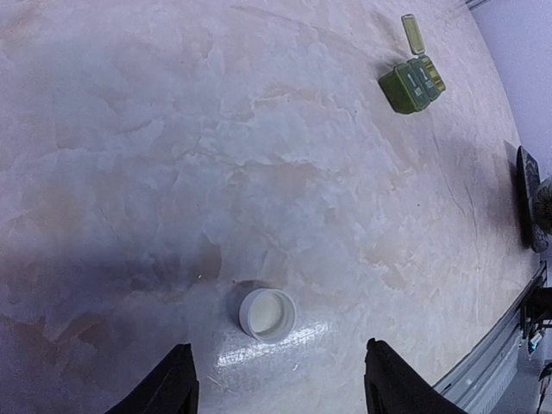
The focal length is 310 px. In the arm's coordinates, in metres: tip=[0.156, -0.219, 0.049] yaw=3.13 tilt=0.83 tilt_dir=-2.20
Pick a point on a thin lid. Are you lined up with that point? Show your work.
Thin lid: at (409, 21)
Where the gripper would land if lowered vertically: (227, 334)
Gap right in the picture ≈ 0.159 m
Gap up in the picture ≈ 0.247 m
Picture right, in the arm's axes = (cos(yaw), sin(yaw)) = (cos(3.13), sin(3.13)) = (-1.000, 0.012)
Picture up, in the arm's axes = (-sin(yaw), cos(yaw)) = (-0.012, -1.000)
Move = gap right * picture right + gap up * picture up = 0.159 * (-1.000, 0.012) + 0.247 * (-0.012, -1.000) = (-0.162, -0.245) m
Goal = tip + move = (0.156, -0.219) + (-0.162, -0.245) = (-0.006, -0.464) m
Distance to move = sqrt((-0.162)^2 + (-0.245)^2) = 0.294 m
Lined up (within 0.02 m)? 0.294 >= 0.02, so no
